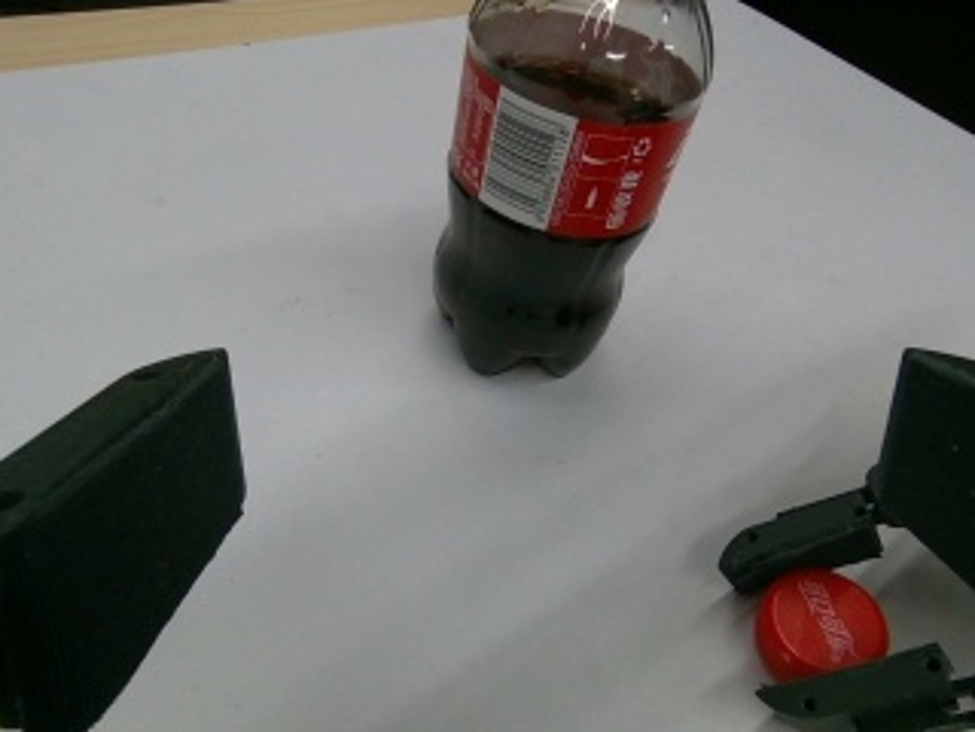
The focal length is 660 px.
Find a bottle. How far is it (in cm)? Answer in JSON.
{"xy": [583, 68], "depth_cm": 15.0}
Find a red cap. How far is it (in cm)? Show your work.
Location: (821, 623)
Edges: (757, 635), (876, 605)
Apparent size = sqrt((876 - 757)^2 + (635 - 605)^2) = 123 px
Real size: about 3.1 cm
Distance from the camera = focal length * real size / apparent size = 660 * 3.1 / 123 = 16.6 cm
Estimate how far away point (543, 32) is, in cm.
15.1
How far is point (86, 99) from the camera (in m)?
0.279
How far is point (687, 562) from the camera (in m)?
0.190
